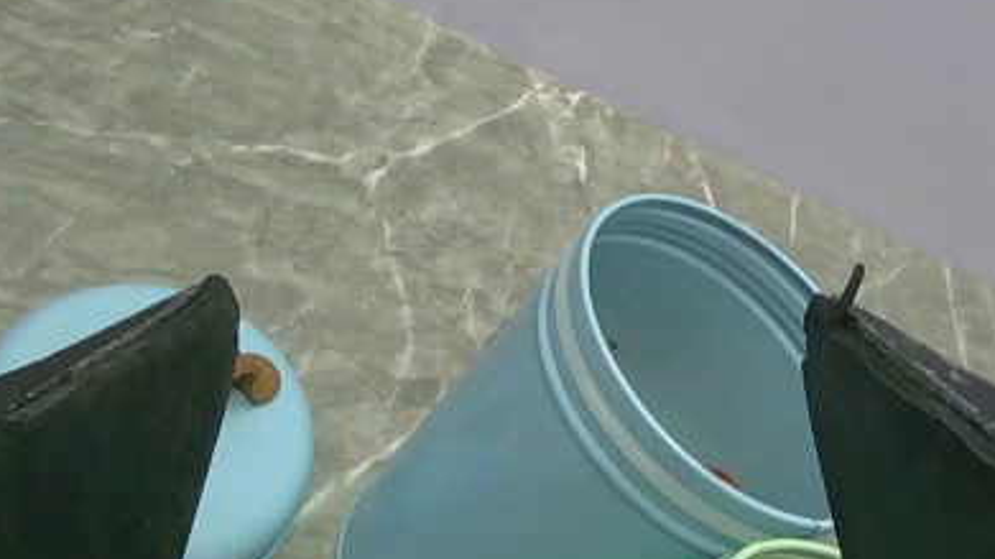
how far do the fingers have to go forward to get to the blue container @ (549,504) 2.1 cm from the fingertips.
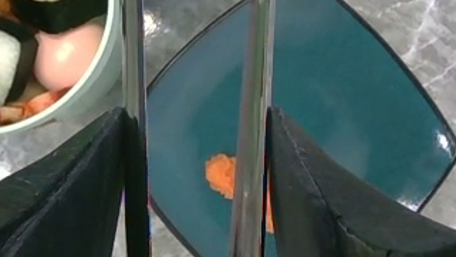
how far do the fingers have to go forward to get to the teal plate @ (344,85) 14.2 cm from the fingertips.
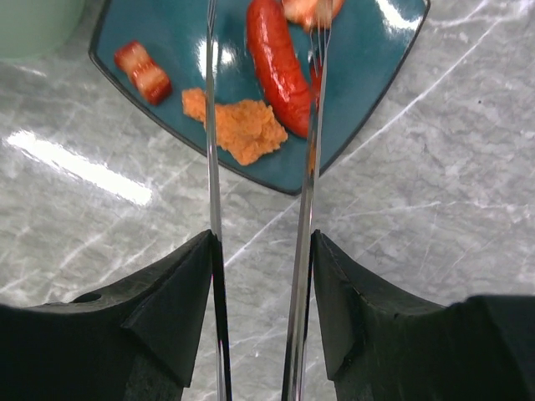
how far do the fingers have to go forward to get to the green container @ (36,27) 11.5 cm from the fingertips.
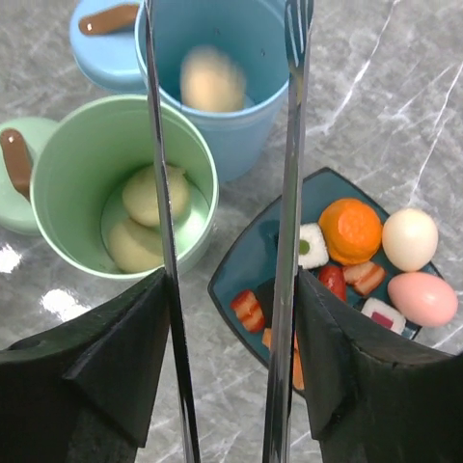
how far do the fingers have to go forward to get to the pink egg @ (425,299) 8.5 cm from the fingertips.
